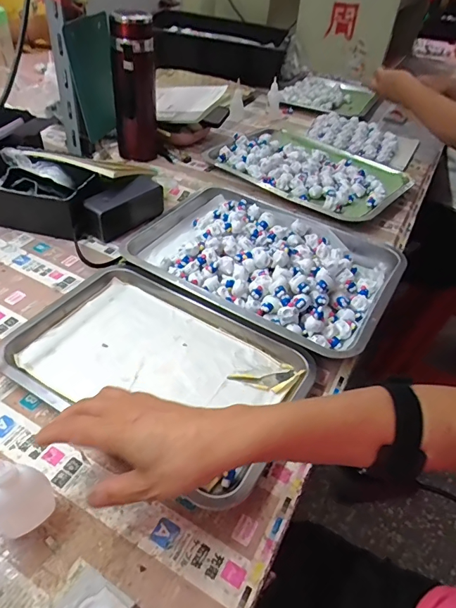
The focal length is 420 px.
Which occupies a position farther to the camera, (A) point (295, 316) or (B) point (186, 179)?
(B) point (186, 179)

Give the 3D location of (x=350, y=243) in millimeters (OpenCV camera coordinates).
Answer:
(188, -93, 645)

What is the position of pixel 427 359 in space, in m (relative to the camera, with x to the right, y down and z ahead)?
(0.575, 0.159, 1.215)

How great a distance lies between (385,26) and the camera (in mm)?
1133

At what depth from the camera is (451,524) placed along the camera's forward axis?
42.04 inches

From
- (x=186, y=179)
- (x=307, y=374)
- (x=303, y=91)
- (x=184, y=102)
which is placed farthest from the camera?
(x=303, y=91)

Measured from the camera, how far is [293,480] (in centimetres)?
39.6

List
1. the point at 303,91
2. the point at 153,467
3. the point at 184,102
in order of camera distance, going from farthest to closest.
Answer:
the point at 303,91 > the point at 184,102 > the point at 153,467

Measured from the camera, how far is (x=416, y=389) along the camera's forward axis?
34.3 centimetres

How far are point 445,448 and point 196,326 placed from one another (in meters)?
0.302

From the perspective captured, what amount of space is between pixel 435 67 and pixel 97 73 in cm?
101.5

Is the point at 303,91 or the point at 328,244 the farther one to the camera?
the point at 303,91

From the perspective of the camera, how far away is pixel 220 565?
337 mm

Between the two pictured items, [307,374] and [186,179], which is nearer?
[307,374]

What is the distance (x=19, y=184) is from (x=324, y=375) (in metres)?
0.504

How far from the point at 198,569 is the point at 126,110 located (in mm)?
691

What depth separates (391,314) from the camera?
1163mm

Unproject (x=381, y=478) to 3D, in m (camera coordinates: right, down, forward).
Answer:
(0.127, 0.145, 0.350)

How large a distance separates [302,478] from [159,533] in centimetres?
13.7

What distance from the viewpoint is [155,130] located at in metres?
0.789

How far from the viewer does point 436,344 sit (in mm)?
1186

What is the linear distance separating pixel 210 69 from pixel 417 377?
112.3 cm

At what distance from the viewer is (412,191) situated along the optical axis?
2.512ft
